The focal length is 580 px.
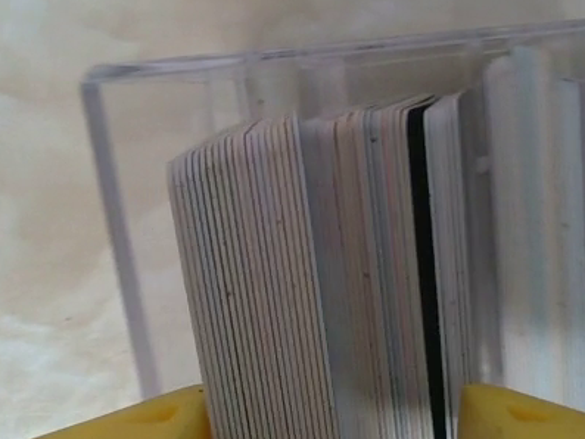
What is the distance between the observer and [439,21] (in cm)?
15.2

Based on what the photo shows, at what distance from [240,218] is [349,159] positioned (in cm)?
1.9

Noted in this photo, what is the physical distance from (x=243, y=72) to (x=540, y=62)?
2.95 inches

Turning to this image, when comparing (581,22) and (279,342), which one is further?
(581,22)

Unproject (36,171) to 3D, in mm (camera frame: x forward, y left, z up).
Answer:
(152, 65, 12)

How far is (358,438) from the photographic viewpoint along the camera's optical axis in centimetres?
9.3

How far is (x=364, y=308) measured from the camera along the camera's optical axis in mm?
92

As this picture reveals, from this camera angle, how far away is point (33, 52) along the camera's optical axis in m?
0.146

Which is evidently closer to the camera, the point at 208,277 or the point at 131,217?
the point at 208,277

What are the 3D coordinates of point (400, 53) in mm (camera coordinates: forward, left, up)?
(153, -29, 45)

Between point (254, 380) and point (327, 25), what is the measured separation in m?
0.099

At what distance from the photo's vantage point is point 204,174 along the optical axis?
3.21 inches

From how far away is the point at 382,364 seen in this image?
0.094 m

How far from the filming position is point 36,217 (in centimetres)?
15.5

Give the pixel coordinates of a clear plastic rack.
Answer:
[112,204]

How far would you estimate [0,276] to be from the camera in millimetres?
157

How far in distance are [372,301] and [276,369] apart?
19 millimetres
